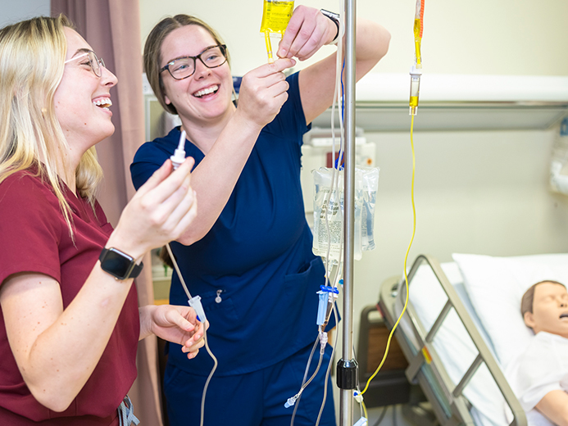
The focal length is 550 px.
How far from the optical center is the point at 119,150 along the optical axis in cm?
188

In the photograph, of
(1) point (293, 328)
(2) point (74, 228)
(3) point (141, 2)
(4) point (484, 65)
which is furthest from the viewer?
(4) point (484, 65)

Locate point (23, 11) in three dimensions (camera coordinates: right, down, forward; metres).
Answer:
(-1.05, -0.81, 2.19)

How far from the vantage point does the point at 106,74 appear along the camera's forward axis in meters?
1.15

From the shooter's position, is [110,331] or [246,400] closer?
[110,331]

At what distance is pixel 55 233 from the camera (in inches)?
35.2

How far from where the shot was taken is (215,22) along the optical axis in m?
2.44

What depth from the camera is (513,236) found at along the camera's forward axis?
3.13m

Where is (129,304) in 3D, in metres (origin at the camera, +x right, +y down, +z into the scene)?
(-0.31, 0.18, 1.10)

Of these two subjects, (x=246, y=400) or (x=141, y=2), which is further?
(x=141, y=2)

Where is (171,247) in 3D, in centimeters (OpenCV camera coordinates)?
(-32, 10, 157)

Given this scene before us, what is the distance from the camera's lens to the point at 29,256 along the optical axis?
810 mm

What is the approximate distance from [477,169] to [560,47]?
32.4 inches

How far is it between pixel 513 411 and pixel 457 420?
282 millimetres

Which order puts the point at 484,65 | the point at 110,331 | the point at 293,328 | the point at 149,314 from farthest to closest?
1. the point at 484,65
2. the point at 293,328
3. the point at 149,314
4. the point at 110,331

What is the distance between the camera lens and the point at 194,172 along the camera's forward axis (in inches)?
44.9

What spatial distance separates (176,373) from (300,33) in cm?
95

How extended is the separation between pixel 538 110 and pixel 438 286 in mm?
1081

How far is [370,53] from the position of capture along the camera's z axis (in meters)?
1.40

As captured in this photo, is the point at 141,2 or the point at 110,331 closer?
the point at 110,331

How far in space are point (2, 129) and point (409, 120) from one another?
2.07 metres

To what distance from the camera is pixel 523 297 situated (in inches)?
97.6

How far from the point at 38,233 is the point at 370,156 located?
73.1 inches
